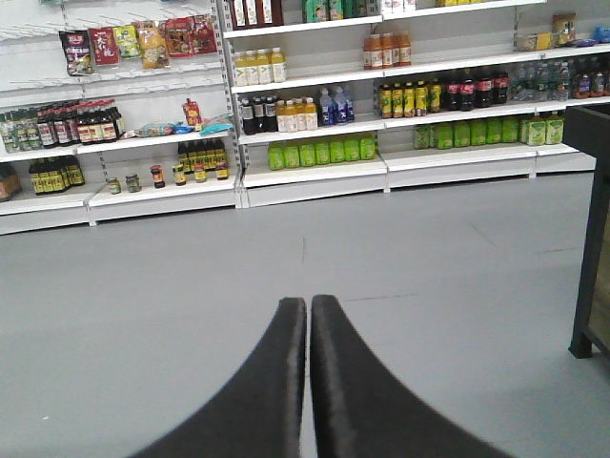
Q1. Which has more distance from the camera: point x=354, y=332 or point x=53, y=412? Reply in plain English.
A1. Looking at point x=53, y=412 and point x=354, y=332, the one further back is point x=53, y=412.

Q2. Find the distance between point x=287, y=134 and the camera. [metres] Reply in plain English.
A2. Point x=287, y=134 lies at roughly 2.79 m from the camera.

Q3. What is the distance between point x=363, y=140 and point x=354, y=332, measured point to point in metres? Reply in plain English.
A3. Point x=354, y=332 lies at a distance from point x=363, y=140 of about 2.90 m.

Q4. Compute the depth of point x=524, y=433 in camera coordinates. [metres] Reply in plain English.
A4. Measured from the camera, point x=524, y=433 is 1.19 m away.

